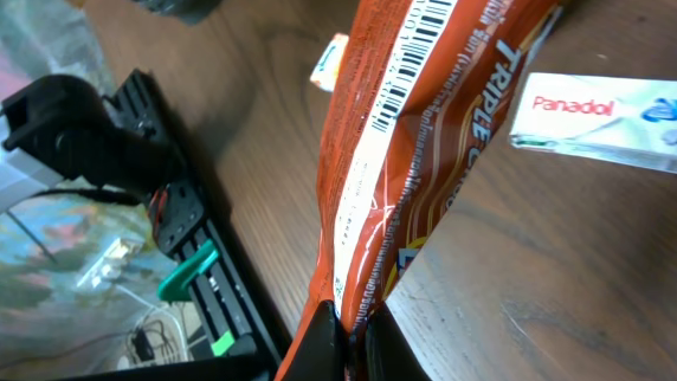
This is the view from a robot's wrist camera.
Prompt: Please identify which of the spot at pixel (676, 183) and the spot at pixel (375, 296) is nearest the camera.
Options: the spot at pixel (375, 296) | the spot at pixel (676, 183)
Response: the spot at pixel (375, 296)

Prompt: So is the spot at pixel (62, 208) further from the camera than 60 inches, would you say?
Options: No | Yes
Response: No

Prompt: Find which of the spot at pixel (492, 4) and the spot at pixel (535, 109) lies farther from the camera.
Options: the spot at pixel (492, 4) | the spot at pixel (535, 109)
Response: the spot at pixel (535, 109)

